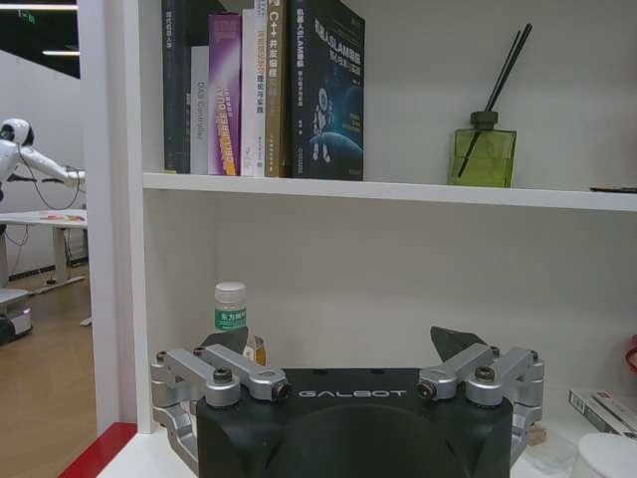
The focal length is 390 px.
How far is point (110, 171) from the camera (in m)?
0.698
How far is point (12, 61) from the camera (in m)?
2.932
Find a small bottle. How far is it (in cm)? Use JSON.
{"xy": [483, 163], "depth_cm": 58.9}
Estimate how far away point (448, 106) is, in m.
0.613
